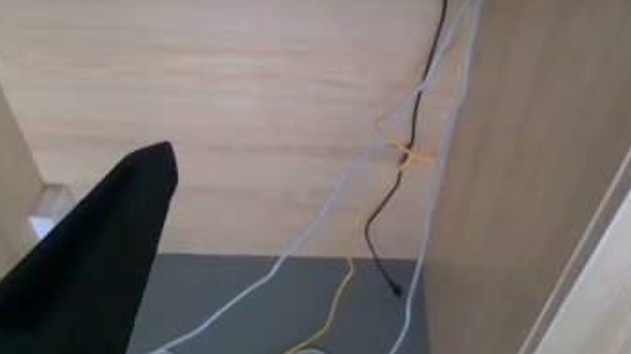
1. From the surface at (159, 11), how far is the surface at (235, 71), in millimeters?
138 millimeters
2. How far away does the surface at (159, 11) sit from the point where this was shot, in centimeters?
87.8 centimeters
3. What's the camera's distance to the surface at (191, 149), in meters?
1.068 meters
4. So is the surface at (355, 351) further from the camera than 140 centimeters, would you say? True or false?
False
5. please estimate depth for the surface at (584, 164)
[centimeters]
48.9 centimeters
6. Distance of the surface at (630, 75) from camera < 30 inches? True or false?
True
